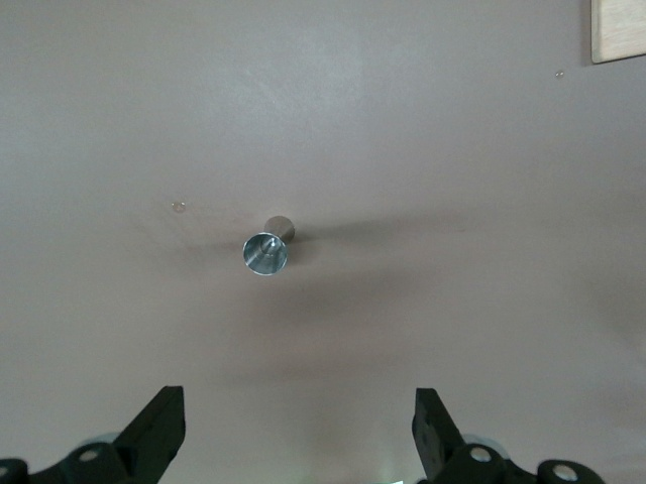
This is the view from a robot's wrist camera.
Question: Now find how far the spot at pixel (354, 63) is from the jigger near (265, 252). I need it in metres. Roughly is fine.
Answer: approx 0.26m

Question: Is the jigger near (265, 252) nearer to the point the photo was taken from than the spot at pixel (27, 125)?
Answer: yes

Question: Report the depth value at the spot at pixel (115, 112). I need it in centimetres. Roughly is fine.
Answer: The camera is 49cm from the spot at pixel (115, 112).

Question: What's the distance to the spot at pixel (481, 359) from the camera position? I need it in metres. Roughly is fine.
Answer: Depth: 0.58m.

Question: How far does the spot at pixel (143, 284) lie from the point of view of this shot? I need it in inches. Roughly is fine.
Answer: The camera is 22in from the spot at pixel (143, 284).

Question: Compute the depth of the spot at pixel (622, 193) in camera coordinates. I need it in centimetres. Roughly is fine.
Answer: Roughly 51cm.

